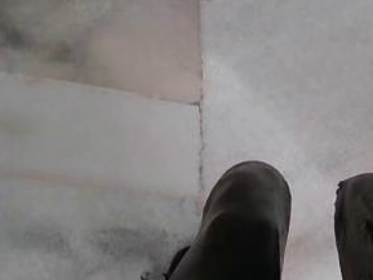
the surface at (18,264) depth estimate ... 66.5 centimetres
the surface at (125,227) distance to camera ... 65.4 centimetres
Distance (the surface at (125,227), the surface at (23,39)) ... 26.4 centimetres
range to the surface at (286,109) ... 64.2 centimetres
